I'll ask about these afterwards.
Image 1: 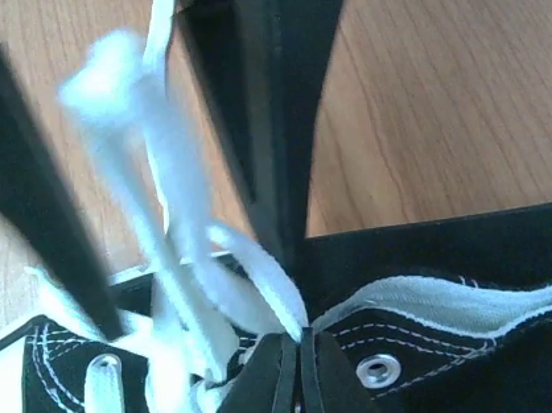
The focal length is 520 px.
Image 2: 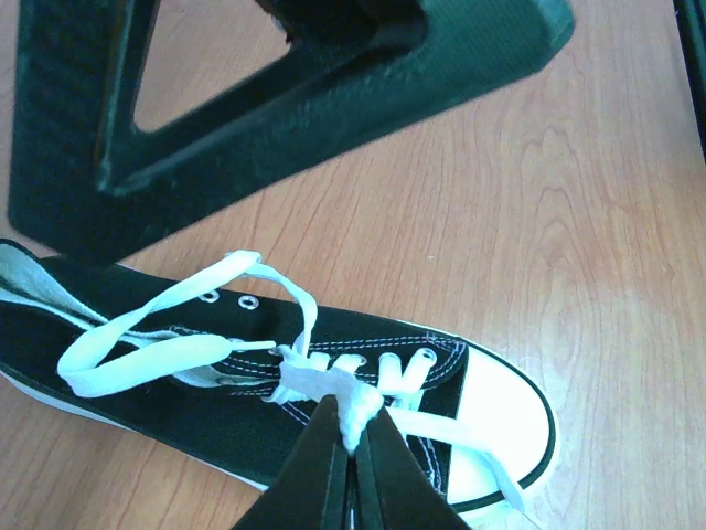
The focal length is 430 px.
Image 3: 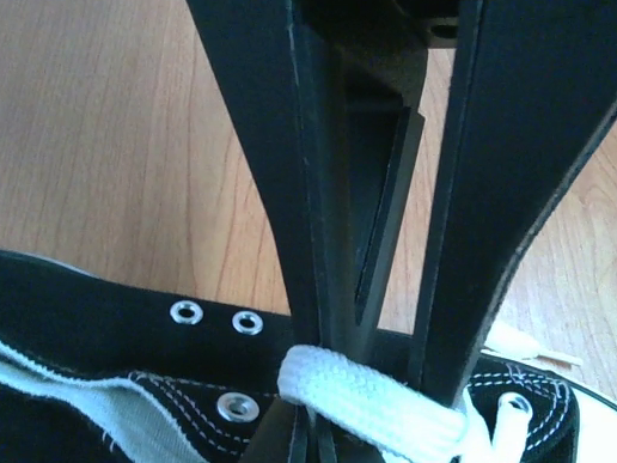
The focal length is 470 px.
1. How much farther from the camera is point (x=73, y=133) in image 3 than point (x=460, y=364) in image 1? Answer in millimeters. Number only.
72
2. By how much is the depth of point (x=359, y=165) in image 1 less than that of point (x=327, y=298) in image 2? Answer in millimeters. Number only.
51
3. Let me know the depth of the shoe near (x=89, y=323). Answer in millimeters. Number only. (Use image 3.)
121
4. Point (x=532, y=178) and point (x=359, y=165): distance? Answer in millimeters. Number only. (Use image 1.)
59
